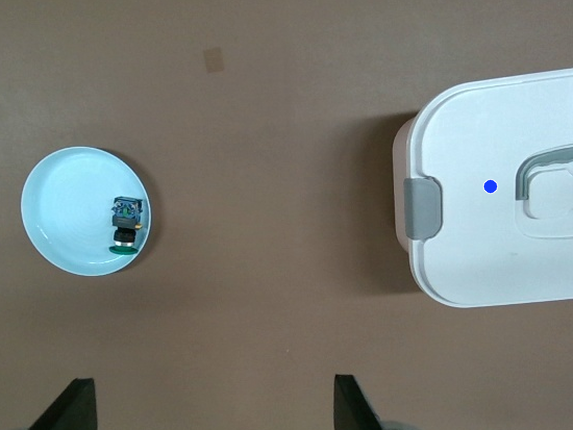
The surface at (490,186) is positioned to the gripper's right.
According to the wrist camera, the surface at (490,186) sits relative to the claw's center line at 3 inches up.
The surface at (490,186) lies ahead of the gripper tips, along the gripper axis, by 10 inches.
